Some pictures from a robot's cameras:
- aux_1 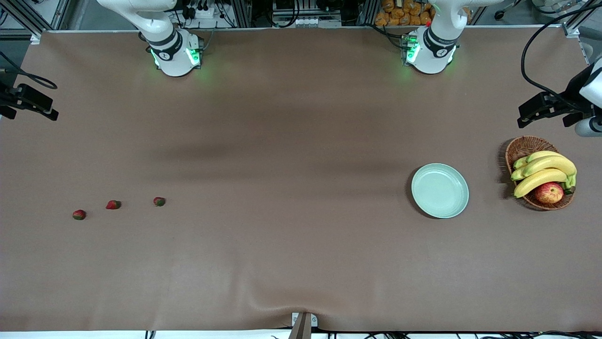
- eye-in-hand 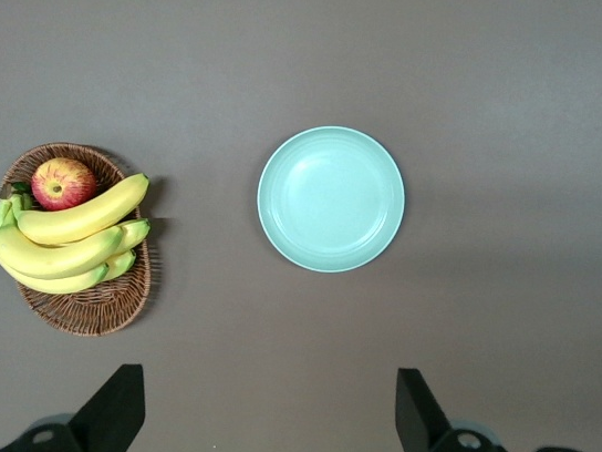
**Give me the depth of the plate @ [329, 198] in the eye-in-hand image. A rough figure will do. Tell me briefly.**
601 mm or so.

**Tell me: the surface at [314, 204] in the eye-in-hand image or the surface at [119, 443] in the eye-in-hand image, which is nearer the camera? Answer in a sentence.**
That's the surface at [119, 443] in the eye-in-hand image.

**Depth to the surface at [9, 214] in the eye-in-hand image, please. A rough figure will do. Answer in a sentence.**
I'd say 557 mm.

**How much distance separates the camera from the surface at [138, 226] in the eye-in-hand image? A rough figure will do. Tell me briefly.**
Maybe 565 mm.

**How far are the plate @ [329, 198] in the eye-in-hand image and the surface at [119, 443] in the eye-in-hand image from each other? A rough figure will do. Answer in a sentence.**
The distance is about 492 mm.

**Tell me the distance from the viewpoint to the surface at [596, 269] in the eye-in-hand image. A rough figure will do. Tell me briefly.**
609 mm or so.

